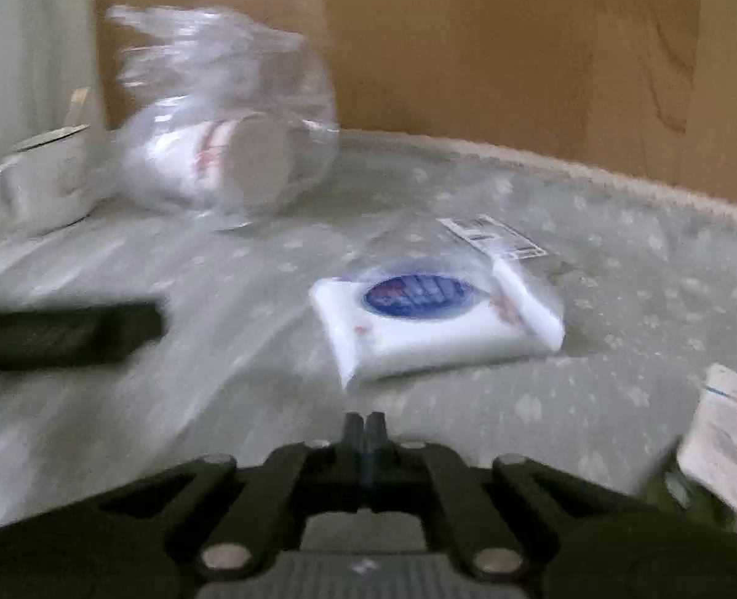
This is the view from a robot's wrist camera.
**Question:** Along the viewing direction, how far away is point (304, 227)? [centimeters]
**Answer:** approximately 32.4 cm

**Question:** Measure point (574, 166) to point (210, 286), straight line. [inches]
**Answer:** approximately 12.1 in

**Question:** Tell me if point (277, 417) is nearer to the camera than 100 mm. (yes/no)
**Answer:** no

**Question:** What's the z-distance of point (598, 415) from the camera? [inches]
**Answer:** approximately 6.9 in

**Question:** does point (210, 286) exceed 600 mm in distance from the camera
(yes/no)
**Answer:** no

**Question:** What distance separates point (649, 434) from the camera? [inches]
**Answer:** approximately 6.4 in

